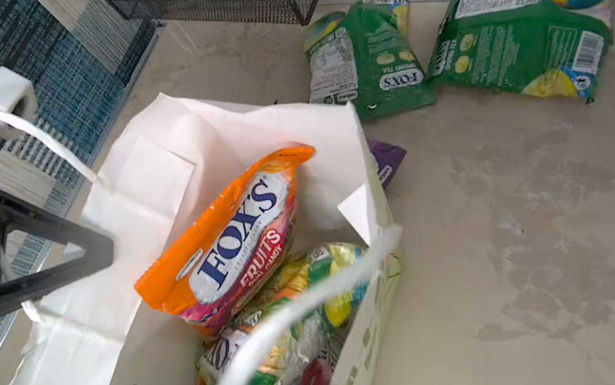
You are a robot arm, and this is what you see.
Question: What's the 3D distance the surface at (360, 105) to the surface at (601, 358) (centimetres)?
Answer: 28.9 centimetres

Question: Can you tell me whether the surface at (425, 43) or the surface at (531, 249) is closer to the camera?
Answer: The surface at (531, 249)

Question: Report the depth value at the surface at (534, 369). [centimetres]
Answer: 36.8 centimetres

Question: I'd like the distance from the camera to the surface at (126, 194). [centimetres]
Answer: 23.4 centimetres

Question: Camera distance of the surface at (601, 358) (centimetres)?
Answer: 36.0 centimetres

